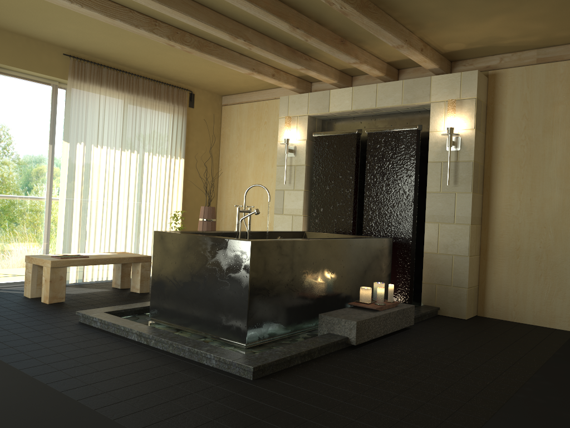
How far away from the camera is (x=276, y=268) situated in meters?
3.56

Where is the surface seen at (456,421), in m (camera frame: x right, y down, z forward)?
(0.82, 1.02, 2.36)

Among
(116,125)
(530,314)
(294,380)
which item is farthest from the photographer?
(116,125)

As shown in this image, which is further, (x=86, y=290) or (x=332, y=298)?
(x=86, y=290)

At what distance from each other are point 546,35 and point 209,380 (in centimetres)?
411

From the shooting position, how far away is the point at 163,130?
21.6 feet

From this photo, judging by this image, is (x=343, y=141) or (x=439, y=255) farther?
(x=343, y=141)

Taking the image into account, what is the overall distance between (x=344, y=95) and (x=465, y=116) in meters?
1.46

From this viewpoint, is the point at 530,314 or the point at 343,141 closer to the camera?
the point at 530,314

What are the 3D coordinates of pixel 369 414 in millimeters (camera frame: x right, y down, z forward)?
(409, 1004, 2380)

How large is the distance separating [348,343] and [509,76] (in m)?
3.20

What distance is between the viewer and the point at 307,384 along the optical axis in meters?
2.75

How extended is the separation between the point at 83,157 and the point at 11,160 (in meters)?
0.73

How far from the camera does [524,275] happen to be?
4770 mm

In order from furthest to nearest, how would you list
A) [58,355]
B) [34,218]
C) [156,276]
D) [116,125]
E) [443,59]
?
[116,125], [34,218], [443,59], [156,276], [58,355]

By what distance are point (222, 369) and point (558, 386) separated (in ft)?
6.58

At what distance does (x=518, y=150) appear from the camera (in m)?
4.85

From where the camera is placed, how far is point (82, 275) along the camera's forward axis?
5.74m

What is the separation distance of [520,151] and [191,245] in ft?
10.9

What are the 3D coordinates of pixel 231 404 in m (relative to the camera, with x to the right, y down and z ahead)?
(-0.26, 0.97, 2.42)

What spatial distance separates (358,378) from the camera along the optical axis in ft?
9.52

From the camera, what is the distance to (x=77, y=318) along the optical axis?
4040mm

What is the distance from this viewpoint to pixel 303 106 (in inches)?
240
